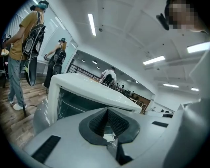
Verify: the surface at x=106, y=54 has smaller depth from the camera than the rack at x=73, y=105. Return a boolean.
false
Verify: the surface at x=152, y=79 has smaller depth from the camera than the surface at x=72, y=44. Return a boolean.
false
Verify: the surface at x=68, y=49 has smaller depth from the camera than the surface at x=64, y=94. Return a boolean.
false
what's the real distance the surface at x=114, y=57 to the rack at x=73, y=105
12.0 feet
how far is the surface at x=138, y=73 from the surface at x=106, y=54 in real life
9.3 feet
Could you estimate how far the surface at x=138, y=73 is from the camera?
11.1 feet
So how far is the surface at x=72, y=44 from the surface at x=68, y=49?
1.7 feet
